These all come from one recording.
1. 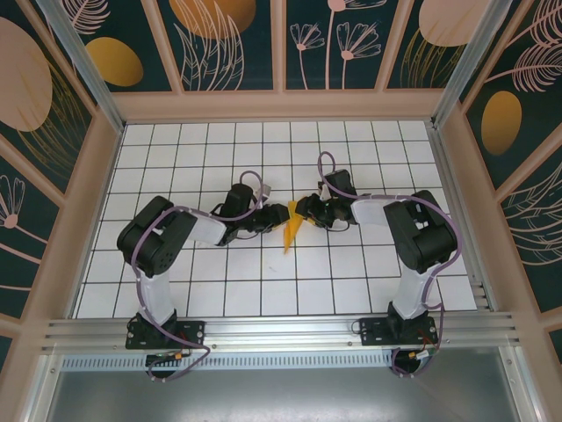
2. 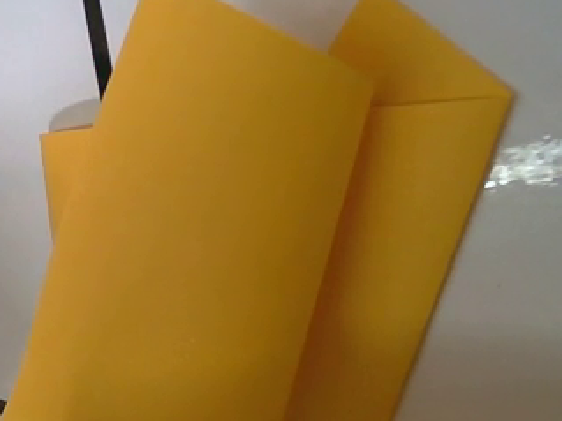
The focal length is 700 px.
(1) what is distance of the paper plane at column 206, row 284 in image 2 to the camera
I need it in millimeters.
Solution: approximately 79mm
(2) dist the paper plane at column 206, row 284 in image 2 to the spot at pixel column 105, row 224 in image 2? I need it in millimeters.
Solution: approximately 15mm
